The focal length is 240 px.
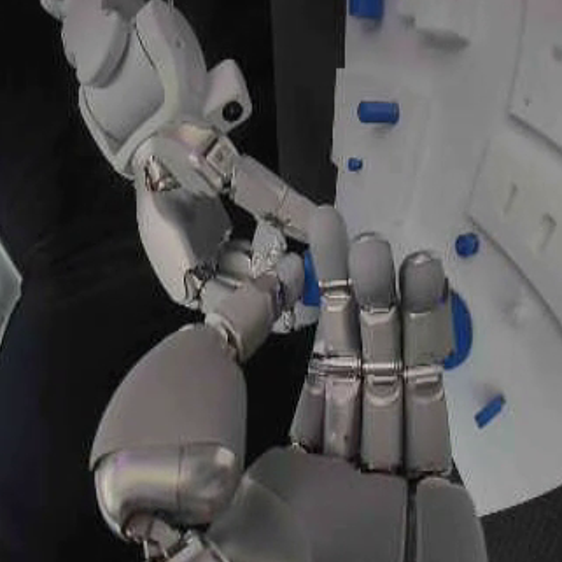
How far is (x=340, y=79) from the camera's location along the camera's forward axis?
257mm

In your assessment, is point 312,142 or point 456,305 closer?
point 456,305

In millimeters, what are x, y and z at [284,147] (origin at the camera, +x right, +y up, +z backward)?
(9, 271, -576)

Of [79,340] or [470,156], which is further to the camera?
[79,340]

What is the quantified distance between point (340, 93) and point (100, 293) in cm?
112.3

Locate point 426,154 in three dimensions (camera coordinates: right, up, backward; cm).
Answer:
(12.5, 9.1, -17.6)

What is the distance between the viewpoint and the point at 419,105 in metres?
0.161

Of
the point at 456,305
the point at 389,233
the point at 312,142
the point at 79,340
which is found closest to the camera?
the point at 456,305

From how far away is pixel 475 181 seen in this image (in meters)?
0.132

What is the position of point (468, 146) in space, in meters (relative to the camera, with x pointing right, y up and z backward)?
(0.135, 0.082, -0.133)

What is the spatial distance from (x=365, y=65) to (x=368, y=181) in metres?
0.109

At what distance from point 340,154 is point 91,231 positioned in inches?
55.79

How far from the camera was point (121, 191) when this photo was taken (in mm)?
1126

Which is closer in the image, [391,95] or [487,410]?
[487,410]

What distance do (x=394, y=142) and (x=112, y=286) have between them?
1.142m

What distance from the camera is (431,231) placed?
19.2 cm

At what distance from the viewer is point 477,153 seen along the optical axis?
127 mm

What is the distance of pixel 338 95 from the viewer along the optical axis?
0.886 ft

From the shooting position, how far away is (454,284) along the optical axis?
17.6 cm

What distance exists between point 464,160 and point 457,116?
0.089 feet

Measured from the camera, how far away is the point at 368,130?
0.235 meters

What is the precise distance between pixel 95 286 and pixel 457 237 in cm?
128.1

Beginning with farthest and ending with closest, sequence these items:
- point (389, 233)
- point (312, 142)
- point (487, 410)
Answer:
point (312, 142) > point (389, 233) > point (487, 410)
